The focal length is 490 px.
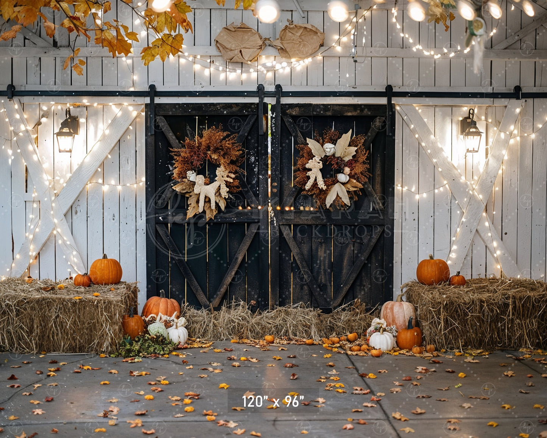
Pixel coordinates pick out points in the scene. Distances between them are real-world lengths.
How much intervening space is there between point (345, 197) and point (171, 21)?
285 cm

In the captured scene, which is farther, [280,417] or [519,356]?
[519,356]

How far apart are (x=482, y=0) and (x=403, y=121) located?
226cm

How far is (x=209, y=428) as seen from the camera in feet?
10.7

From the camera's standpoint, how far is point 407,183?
6008 millimetres

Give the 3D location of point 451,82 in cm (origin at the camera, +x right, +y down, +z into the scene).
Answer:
(218, -167, 603)

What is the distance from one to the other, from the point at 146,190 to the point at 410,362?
11.5 feet

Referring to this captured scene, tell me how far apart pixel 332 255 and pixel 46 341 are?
10.7 ft

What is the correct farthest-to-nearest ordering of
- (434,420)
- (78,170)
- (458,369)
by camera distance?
1. (78,170)
2. (458,369)
3. (434,420)

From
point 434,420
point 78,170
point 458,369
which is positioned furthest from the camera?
point 78,170

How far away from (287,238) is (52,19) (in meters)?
3.83

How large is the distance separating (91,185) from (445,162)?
169 inches

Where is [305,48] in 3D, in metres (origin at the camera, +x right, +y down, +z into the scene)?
(0.38, -2.01, 5.83)

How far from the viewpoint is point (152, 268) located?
5.93 m

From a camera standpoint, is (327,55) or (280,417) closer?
(280,417)

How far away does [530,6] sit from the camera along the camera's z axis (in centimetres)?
373

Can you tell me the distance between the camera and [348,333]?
5738mm

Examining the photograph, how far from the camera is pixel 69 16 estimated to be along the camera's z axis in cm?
352

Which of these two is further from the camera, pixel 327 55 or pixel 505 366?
pixel 327 55

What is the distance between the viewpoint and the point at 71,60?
5.89 metres

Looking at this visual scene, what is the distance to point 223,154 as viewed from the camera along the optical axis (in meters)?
5.86

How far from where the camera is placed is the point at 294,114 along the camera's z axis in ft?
19.5

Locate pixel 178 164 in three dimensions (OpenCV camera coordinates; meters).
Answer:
(-1.13, -0.65, 5.86)
